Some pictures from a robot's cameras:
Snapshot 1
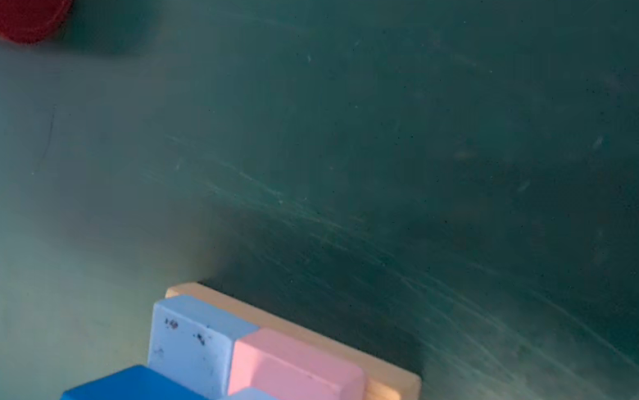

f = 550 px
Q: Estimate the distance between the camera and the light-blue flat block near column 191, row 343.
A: 144 mm
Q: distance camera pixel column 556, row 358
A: 135 mm
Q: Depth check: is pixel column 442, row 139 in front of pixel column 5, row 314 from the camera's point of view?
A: Yep
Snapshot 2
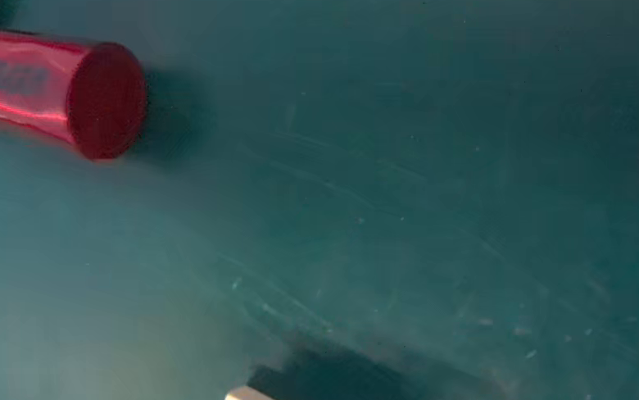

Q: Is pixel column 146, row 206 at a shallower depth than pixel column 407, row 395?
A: Nope
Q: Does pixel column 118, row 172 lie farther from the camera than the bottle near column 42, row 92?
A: Yep
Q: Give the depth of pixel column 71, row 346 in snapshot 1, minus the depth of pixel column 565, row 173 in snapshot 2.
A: 32 mm
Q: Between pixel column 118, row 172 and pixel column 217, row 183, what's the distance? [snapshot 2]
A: 57 mm
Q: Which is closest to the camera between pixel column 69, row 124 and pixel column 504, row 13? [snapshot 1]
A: Pixel column 504, row 13
